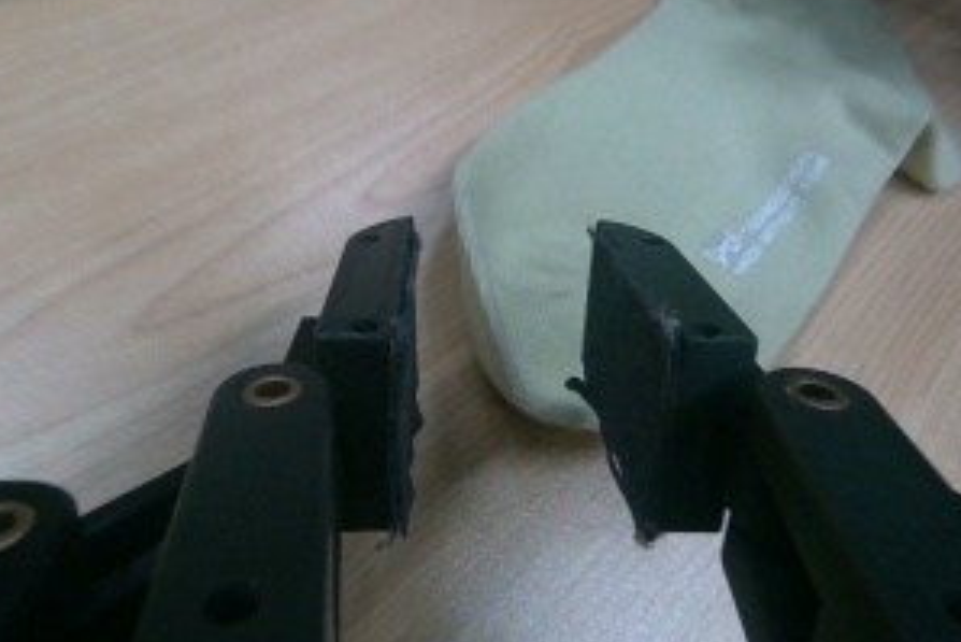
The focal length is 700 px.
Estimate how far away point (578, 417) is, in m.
0.122
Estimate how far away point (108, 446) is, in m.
0.107
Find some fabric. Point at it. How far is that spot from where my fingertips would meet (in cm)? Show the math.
Where the fingertips would meet: pixel (502, 298), depth ≈ 11.2 cm
Fabric: pixel (727, 137), depth ≈ 17.7 cm
Ahead = object depth - fingertip depth = 17.7 - 11.2 = 6.5 cm
Right of the fingertips ≈ 6.3 cm
Down from the fingertips ≈ -3.7 cm
Straight-line distance = √(ahead² + right² + down²) = √(6.5² + 6.3² + (-3.7)²) = 9.8 cm
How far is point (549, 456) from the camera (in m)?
0.123
